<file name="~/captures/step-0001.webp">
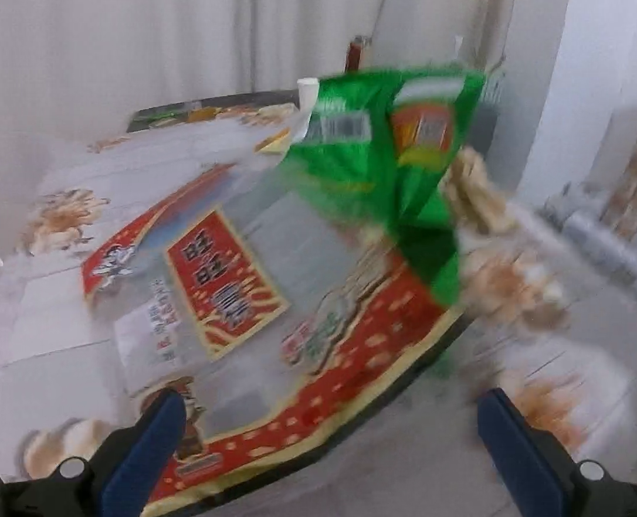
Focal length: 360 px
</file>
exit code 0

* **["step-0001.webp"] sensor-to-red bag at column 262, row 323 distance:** 0.197 meters.
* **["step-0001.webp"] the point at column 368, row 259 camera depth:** 0.194 meters.
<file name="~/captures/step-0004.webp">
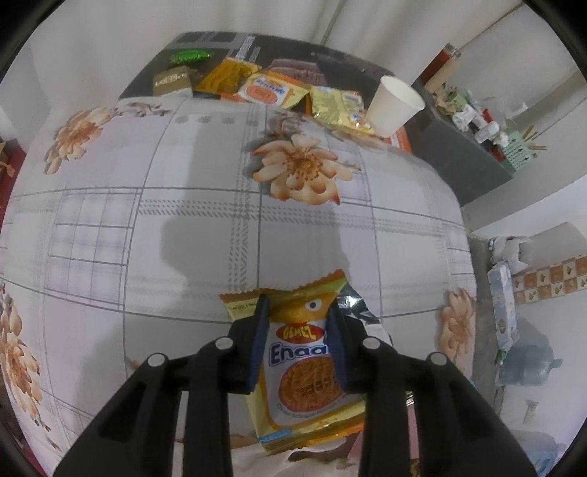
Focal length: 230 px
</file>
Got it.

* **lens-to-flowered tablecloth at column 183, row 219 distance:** 0.158 meters.
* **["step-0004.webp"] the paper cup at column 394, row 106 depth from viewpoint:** 0.248 meters.
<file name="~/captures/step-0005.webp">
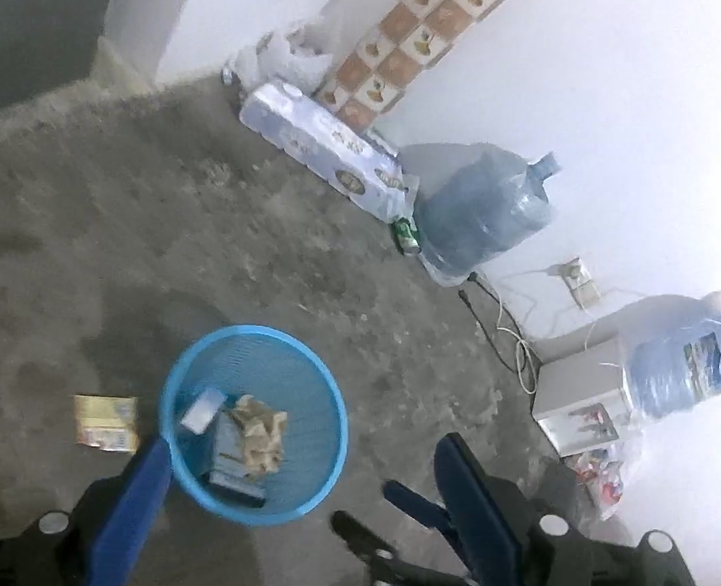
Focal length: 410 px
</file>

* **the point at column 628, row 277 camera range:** 1.136 meters.
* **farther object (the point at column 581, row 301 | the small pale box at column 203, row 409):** The point at column 581, row 301.
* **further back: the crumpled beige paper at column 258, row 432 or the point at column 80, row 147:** The point at column 80, row 147.
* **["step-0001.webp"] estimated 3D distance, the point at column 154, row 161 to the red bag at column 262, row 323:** 0.377 meters.
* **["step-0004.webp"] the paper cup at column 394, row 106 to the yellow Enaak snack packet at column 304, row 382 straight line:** 0.331 meters.
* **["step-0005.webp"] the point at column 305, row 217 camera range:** 0.976 meters.
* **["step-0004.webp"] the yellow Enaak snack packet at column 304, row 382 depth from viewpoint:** 0.092 meters.
